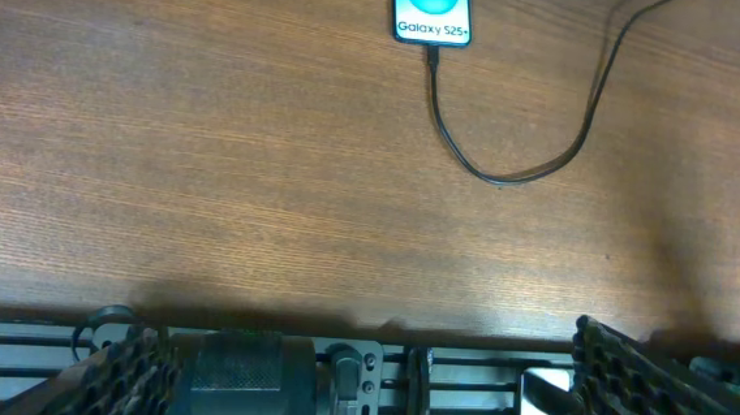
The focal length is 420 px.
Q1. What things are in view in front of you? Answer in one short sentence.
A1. A phone and a black cable are on a brown wooden surface, with parts of my gripper along the bottom edge.

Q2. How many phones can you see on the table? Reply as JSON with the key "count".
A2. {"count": 1}

Q3. Quick one: point (x=523, y=368) or point (x=629, y=160), which is farther out from the camera?
A3. Point (x=629, y=160)

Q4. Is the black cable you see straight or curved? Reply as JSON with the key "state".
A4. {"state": "curved"}

Q5. Please give distance of the spot located at (x=510, y=180) from point (x=569, y=65).
A5. 0.15 meters

